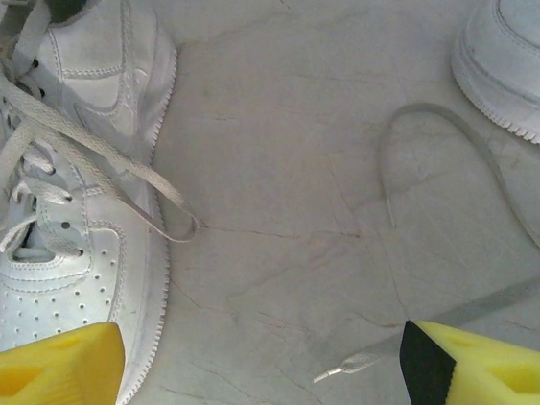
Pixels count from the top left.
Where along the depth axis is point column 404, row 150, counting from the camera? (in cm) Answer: 24.6 centimetres
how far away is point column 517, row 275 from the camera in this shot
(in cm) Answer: 21.3 centimetres
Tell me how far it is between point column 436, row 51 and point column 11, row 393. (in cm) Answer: 29.5 centimetres
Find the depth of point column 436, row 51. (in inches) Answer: 10.5 inches
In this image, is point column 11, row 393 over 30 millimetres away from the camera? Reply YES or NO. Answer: YES
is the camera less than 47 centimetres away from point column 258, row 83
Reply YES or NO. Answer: YES
